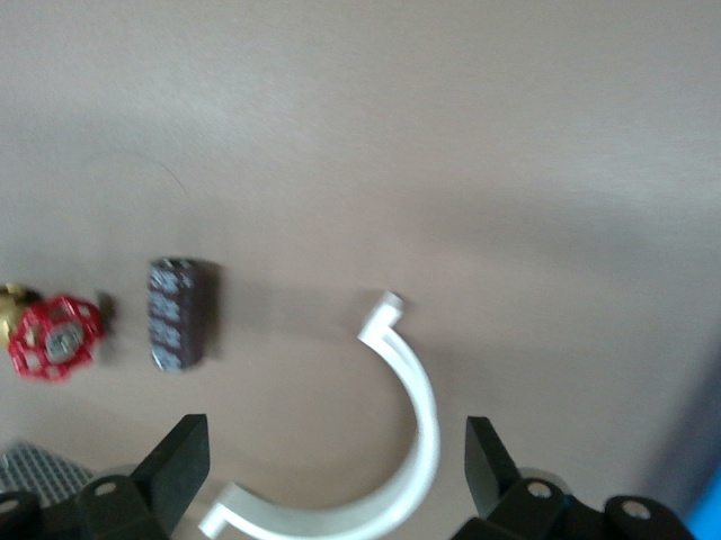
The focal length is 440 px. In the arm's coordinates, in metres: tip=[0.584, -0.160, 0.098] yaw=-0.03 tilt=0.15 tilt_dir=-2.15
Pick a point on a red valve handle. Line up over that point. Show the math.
Red valve handle: at (53, 338)
Going straight down, the gripper lands at: (360, 341)
Gap right in the image ≈ -0.168 m
Gap up in the image ≈ 0.013 m
Image right, in the arm's axes = (cos(yaw), sin(yaw)) = (cos(-0.03), sin(-0.03)) = (1.000, -0.030)
Image up, in the arm's axes = (-sin(yaw), cos(yaw)) = (0.030, 1.000)
Move = gap right * image right + gap up * image up = -0.168 * (1.000, -0.030) + 0.013 * (0.030, 1.000) = (-0.168, 0.018) m
Target = tip + move = (0.584, -0.160) + (-0.168, 0.018) = (0.416, -0.142) m
Distance to move = sqrt((-0.168)^2 + 0.018^2) = 0.169 m
Lined up to begin with (within 0.02 m)? 0.169 >= 0.02, so no
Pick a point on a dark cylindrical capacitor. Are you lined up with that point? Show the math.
Dark cylindrical capacitor: at (178, 313)
Going straight down, the gripper lands at: (360, 341)
Gap right in the image ≈ -0.098 m
Gap up in the image ≈ 0.025 m
Image right, in the arm's axes = (cos(yaw), sin(yaw)) = (cos(-0.03), sin(-0.03)) = (1.000, -0.030)
Image up, in the arm's axes = (-sin(yaw), cos(yaw)) = (0.030, 1.000)
Move = gap right * image right + gap up * image up = -0.098 * (1.000, -0.030) + 0.025 * (0.030, 1.000) = (-0.097, 0.028) m
Target = tip + move = (0.584, -0.160) + (-0.097, 0.028) = (0.487, -0.132) m
Distance to move = sqrt((-0.097)^2 + 0.028^2) = 0.101 m
Lined up (within 0.02 m)? 0.101 >= 0.02, so no
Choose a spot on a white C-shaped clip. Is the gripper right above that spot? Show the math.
White C-shaped clip: at (411, 388)
Going straight down, the gripper lands at: (360, 341)
Gap right in the image ≈ 0.030 m
Gap up in the image ≈ -0.018 m
Image right, in the arm's axes = (cos(yaw), sin(yaw)) = (cos(-0.03), sin(-0.03)) = (1.000, -0.030)
Image up, in the arm's axes = (-sin(yaw), cos(yaw)) = (0.030, 1.000)
Move = gap right * image right + gap up * image up = 0.030 * (1.000, -0.030) + (-0.018) * (0.030, 1.000) = (0.029, -0.019) m
Target = tip + move = (0.584, -0.160) + (0.029, -0.019) = (0.613, -0.179) m
Distance to move = sqrt(0.029^2 + (-0.019)^2) = 0.035 m
Lined up (within 0.02 m)? 0.035 >= 0.02, so no
